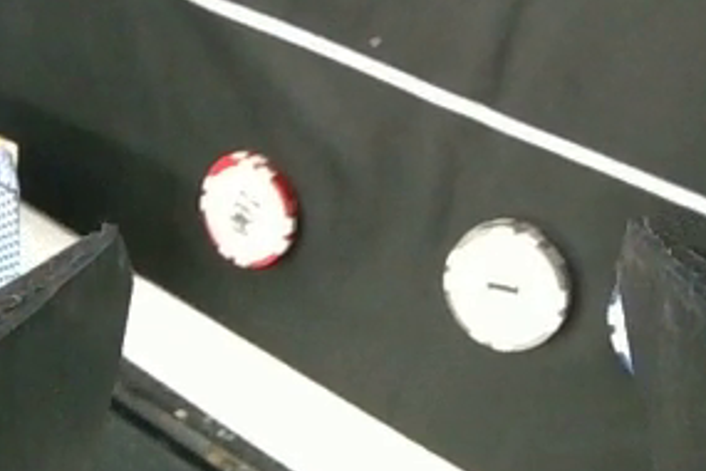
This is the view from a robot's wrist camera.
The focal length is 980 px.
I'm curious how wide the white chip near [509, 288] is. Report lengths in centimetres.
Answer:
It's about 4.1 cm across.
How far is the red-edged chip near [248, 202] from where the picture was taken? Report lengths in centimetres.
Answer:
The depth is 35.0 cm.
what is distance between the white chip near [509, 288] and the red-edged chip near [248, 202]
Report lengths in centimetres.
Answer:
Just about 10.4 cm.
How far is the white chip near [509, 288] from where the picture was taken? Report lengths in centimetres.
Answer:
Maybe 30.1 cm.
